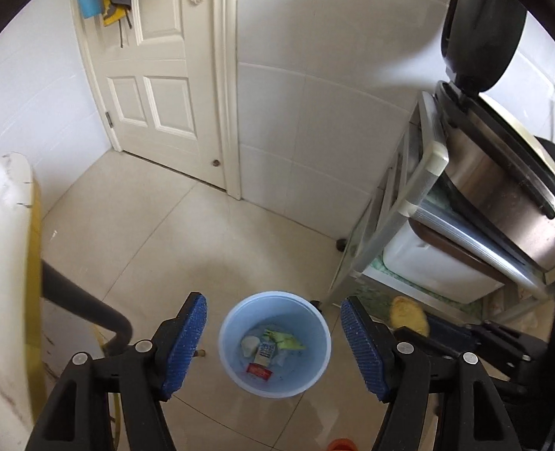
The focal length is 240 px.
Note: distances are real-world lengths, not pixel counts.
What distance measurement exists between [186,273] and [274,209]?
1.433 feet

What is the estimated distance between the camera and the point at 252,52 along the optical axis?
54.1 centimetres

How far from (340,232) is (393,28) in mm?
731

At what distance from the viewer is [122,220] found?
95.5 cm

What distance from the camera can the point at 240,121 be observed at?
747 mm

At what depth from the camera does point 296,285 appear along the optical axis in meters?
0.846

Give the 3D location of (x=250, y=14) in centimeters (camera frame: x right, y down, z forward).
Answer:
(-6.6, -54.1, 44.7)

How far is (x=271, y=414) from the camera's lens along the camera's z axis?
0.583m

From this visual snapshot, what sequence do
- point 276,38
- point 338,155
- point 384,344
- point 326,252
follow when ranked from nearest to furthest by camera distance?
point 384,344 < point 276,38 < point 338,155 < point 326,252

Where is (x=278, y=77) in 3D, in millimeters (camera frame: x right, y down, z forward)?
(4, -400, 575)

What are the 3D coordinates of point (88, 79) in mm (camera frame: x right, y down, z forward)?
(-973, -752, 795)

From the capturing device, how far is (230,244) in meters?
0.929

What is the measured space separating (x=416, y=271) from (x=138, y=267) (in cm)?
93.5

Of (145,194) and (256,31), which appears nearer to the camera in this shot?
(256,31)

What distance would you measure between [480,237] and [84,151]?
1.629 metres

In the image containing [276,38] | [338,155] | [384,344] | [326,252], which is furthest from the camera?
[326,252]

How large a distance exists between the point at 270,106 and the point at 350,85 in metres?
0.251

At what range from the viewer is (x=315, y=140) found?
2.229ft

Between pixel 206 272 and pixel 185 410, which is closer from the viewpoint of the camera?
pixel 185 410

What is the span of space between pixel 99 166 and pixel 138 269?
0.787 metres

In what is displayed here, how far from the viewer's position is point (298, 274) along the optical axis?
87.1cm

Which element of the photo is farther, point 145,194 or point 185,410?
point 145,194

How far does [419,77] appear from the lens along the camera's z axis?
0.401 m
